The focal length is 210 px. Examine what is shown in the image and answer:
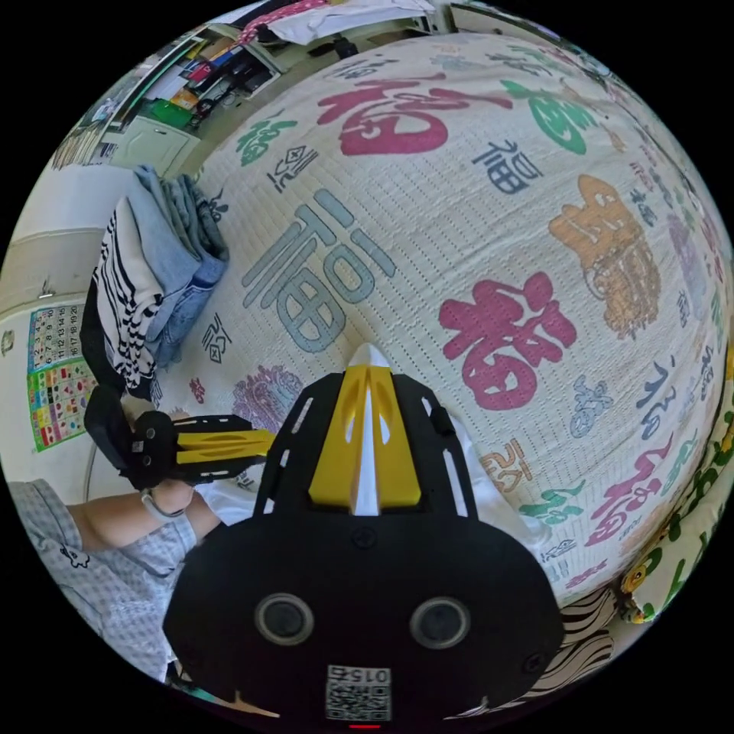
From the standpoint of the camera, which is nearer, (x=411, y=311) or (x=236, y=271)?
(x=411, y=311)

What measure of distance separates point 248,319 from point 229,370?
7.3 cm

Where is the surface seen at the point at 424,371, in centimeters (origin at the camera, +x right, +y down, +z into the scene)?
(4.8, -0.1, 17.6)

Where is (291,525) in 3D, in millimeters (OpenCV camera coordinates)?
(-20, 40, 46)

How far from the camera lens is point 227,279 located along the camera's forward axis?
21.0 cm

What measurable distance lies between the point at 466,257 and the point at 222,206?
0.994ft

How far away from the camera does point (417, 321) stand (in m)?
0.169

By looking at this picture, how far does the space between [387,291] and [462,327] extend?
6.8 centimetres

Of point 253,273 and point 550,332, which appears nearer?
point 550,332

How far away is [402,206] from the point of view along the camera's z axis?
14.9cm

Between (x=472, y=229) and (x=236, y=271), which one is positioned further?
(x=236, y=271)

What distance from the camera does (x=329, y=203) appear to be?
0.534 feet

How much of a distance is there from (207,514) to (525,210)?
732 millimetres

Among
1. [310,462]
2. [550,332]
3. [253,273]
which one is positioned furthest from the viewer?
[253,273]

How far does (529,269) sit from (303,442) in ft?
0.655

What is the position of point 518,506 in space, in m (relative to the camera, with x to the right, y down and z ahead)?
(0.167, 0.147, 0.174)

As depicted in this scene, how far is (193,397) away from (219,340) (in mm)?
134

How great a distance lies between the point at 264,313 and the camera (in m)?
0.206

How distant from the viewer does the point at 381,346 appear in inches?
7.17

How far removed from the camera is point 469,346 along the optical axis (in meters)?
0.162

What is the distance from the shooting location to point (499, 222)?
0.431ft

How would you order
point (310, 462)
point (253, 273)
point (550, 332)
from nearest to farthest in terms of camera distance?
point (310, 462), point (550, 332), point (253, 273)

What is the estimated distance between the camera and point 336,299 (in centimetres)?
18.4
